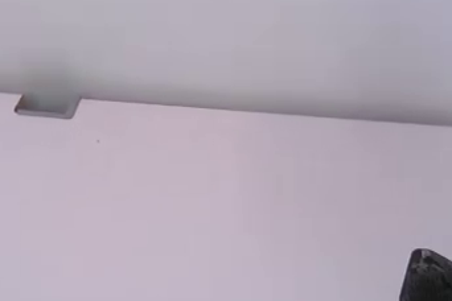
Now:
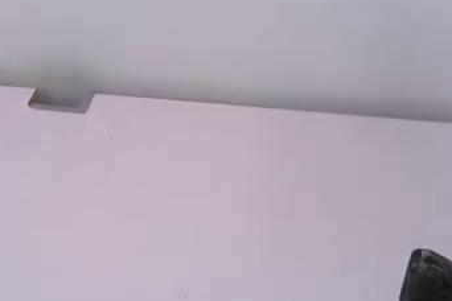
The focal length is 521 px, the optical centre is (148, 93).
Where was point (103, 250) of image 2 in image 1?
[93, 255]
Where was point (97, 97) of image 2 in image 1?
[83, 102]
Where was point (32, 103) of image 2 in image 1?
[18, 109]
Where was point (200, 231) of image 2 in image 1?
[189, 235]
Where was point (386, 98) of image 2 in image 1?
[373, 101]
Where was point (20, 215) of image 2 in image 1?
[10, 221]
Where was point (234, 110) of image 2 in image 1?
[223, 114]
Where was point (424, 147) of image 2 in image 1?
[410, 149]
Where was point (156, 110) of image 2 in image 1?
[145, 114]
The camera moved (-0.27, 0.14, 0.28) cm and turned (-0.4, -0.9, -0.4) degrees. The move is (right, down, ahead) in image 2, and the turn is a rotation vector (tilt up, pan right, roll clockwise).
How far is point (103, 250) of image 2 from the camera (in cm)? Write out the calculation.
Match in image 1: (93, 255)
Lens distortion: small
Without the rotation = (93, 255) rotated by (0.4, 0.9, 0.4) degrees = (100, 250)
Shift in x = 100 - 103 = -3 px, too small to triangulate
Depth by eye: about 40.1 cm
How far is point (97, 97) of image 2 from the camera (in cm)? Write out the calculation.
Match in image 1: (83, 102)
Lens distortion: small
Without the rotation = (83, 102) rotated by (0.4, 0.9, 0.4) degrees = (91, 98)
Shift in x = 91 - 97 = -6 px, too small to triangulate
Depth by eye: about 54.4 cm
